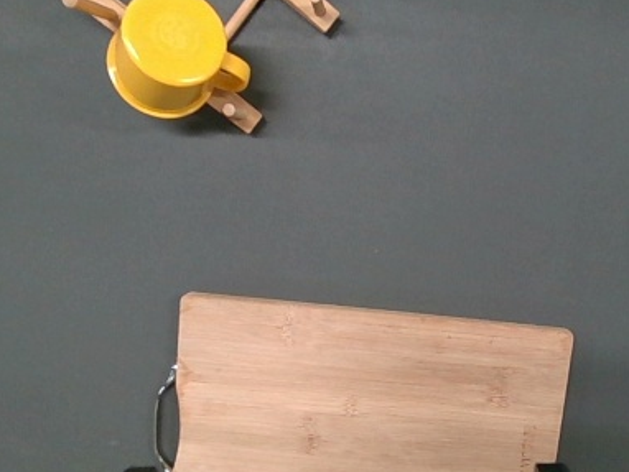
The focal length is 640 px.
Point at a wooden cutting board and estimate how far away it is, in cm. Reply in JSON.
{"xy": [369, 443], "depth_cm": 54.6}
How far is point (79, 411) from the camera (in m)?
0.554
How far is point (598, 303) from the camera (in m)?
0.543
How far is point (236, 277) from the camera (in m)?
0.538
